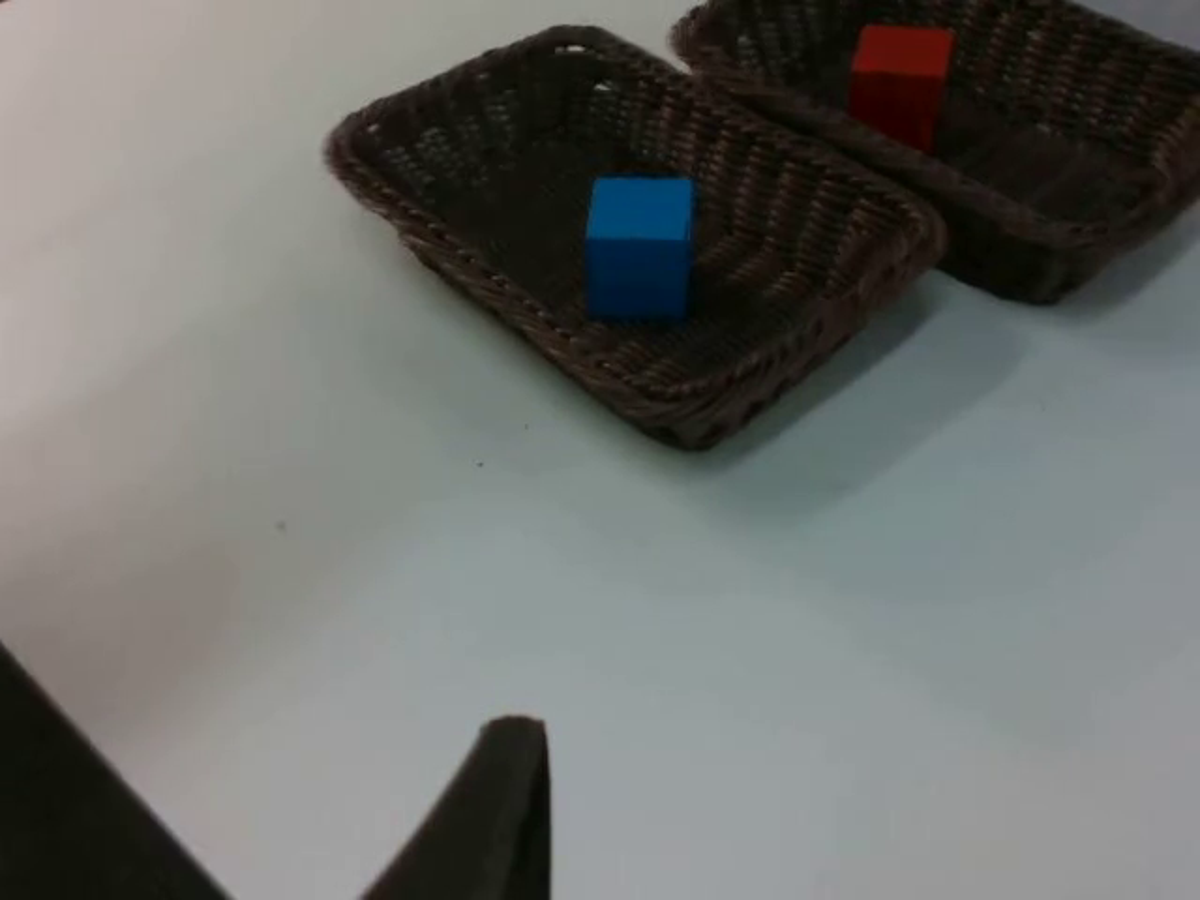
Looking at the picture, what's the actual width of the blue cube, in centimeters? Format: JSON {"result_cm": 5.0}
